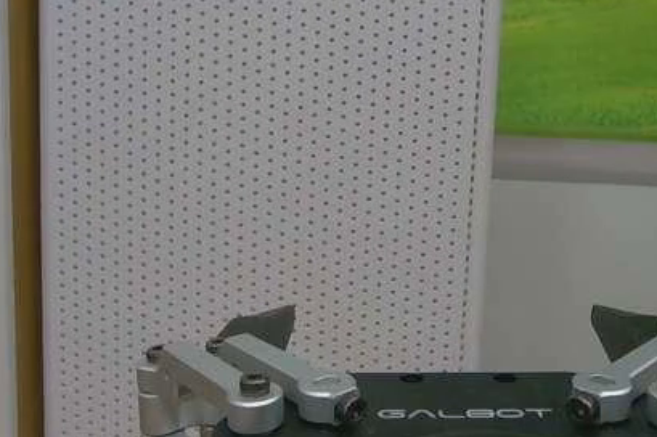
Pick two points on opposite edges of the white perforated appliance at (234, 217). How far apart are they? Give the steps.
True size ≈ 53.7 cm
Edge pixels: (42, 217), (485, 217)
Size in pixels = 485 - 42 = 443 px
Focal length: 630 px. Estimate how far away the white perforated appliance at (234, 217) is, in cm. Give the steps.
Depth = focal length × true size / size in pixels = 630 × 53.7 / 443 = 76.4 cm
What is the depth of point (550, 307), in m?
1.256
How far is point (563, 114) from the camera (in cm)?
121.0
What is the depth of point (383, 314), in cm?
76.7
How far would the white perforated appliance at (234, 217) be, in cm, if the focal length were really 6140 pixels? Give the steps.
Depth = focal length × true size / size in pixels = 6140 × 53.7 / 443 = 744.3 cm
